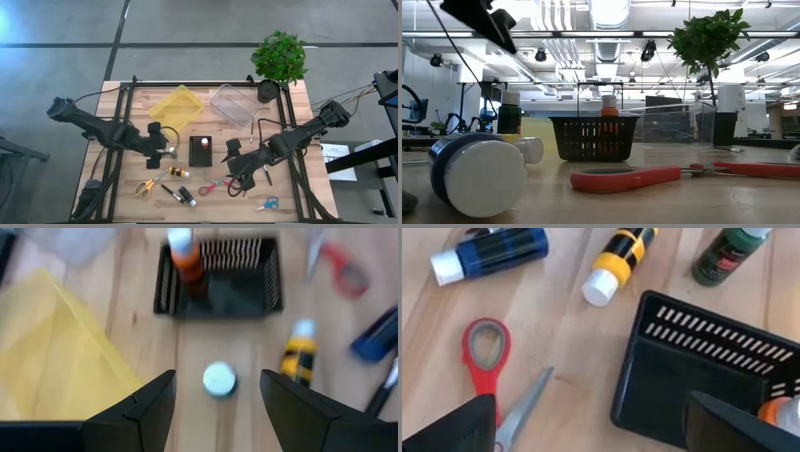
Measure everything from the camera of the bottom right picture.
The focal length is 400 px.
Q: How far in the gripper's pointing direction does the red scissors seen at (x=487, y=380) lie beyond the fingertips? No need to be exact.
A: 19 centimeters
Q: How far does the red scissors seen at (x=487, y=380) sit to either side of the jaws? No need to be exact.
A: left: 7 centimeters
